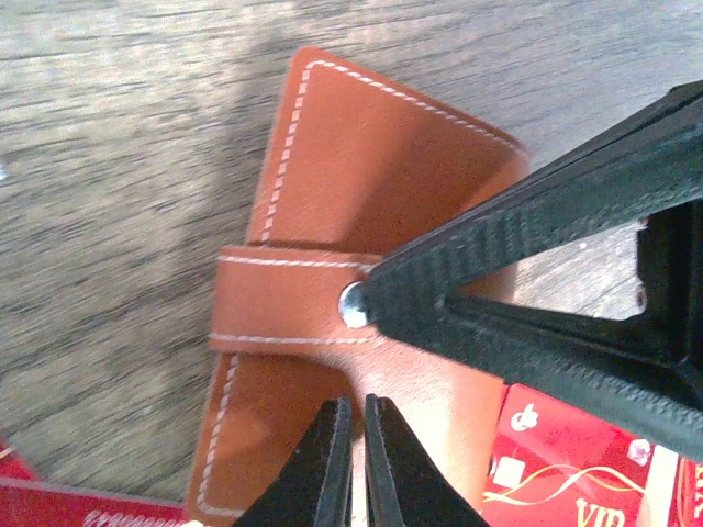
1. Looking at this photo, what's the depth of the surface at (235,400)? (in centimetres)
8.9 centimetres
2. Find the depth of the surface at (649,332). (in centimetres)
9.3 centimetres
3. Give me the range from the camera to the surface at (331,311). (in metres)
0.091 metres
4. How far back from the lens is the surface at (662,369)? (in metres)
0.083 metres
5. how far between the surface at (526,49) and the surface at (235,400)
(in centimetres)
13.9 centimetres
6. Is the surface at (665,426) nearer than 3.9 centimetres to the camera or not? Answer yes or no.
no
